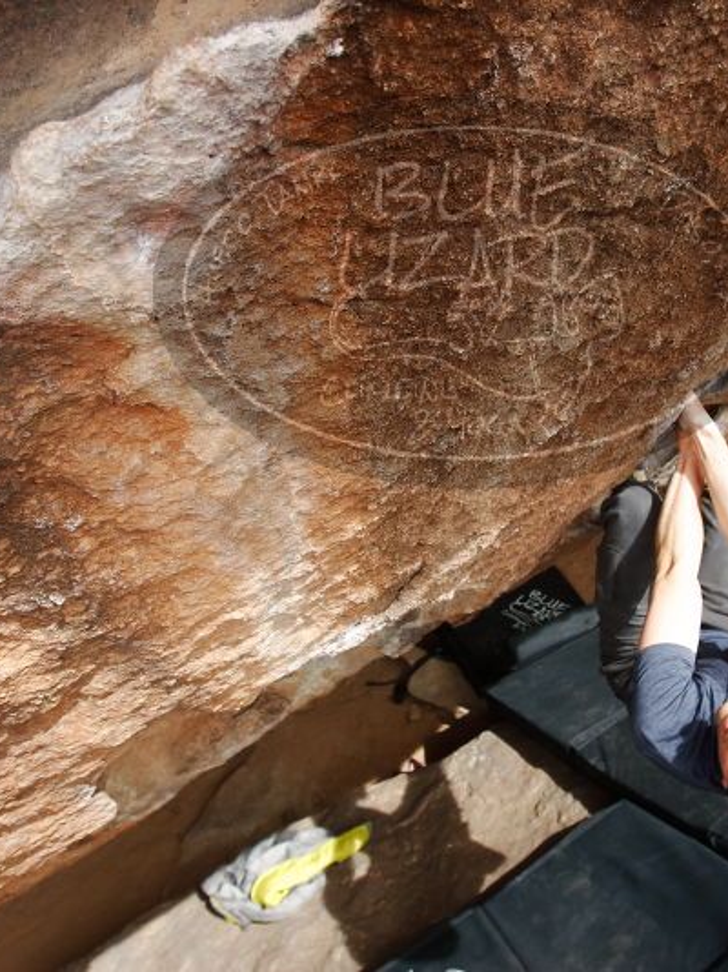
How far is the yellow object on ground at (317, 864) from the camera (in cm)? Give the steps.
Endpoints: (252, 901), (370, 823)
Real size ≈ 40.6 cm
Apparent size = √((370 − 252)² + (901 − 823)²) = 141 px
Focal length ≈ 830 px
Depth = focal length × real size / apparent size = 830 × 40.6 / 141 = 239.0 cm
